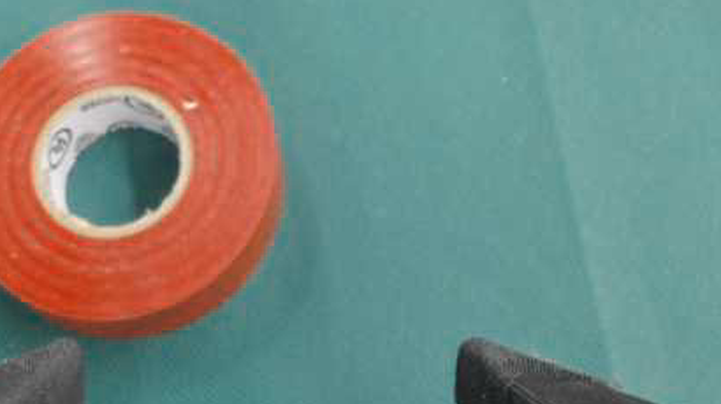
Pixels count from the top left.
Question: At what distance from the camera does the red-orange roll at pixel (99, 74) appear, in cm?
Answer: Somewhere near 25.6 cm.

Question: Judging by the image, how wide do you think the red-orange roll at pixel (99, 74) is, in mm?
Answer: About 73 mm, judging by the image.

